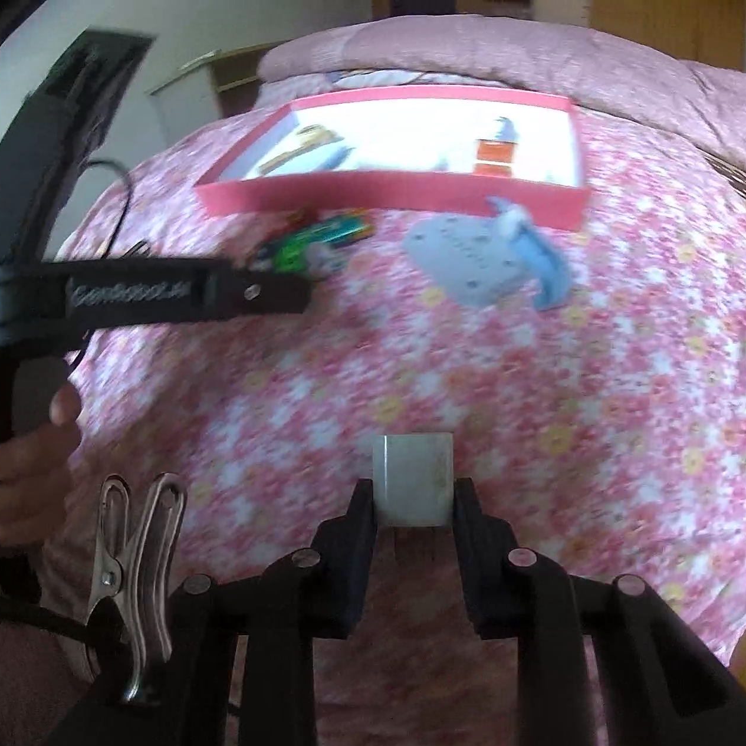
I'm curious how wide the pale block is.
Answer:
0.024 meters.
